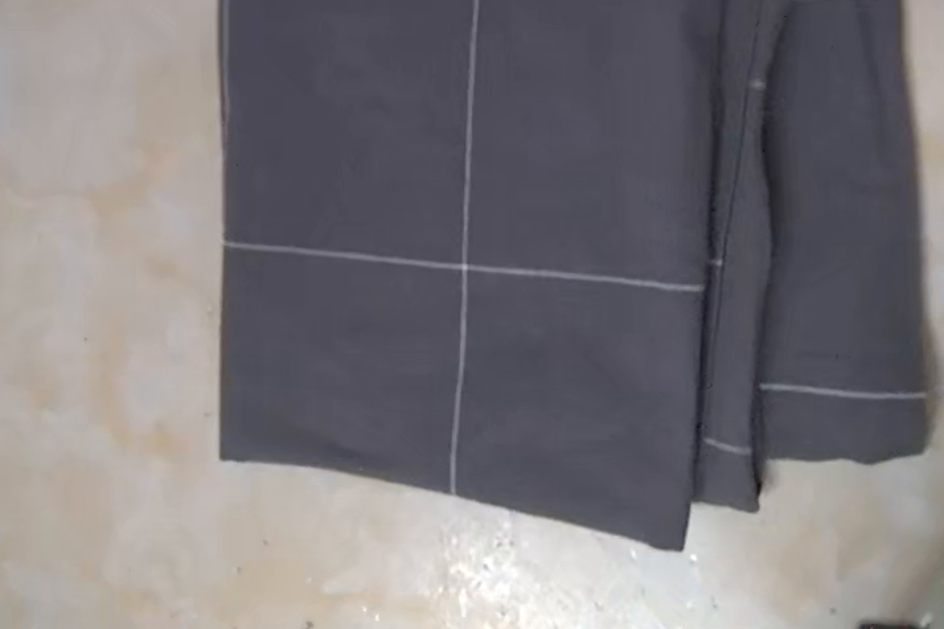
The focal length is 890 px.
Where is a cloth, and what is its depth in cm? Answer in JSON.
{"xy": [574, 225], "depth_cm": 24.2}
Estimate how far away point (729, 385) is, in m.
0.23
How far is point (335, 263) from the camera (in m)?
0.27
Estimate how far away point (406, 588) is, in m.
0.28
